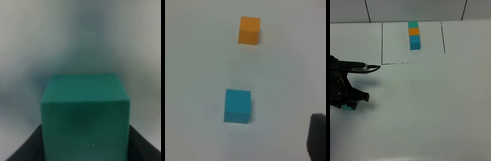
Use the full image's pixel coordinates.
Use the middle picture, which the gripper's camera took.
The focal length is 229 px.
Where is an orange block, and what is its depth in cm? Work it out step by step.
Position in the image: (249, 30)
Edge pixels: (248, 44), (250, 17)
Apparent size = √((250 - 248)² + (44 - 17)²) = 27 px
True size ≈ 5.6 cm
Depth = focal length × true size / apparent size = 229 × 5.6 / 27 = 47.5 cm
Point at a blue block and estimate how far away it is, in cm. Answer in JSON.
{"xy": [237, 105], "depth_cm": 36.1}
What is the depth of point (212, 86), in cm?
42.8
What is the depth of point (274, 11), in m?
0.562
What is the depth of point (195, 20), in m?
0.542
